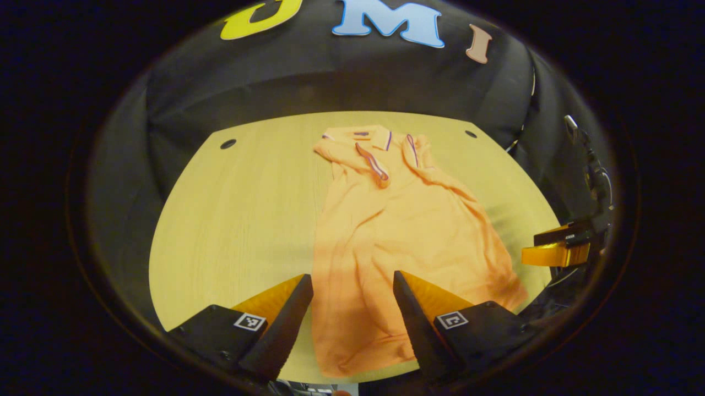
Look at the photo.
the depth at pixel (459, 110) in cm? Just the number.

58

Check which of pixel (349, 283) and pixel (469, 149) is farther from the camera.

pixel (469, 149)

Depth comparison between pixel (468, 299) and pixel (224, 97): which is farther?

pixel (224, 97)

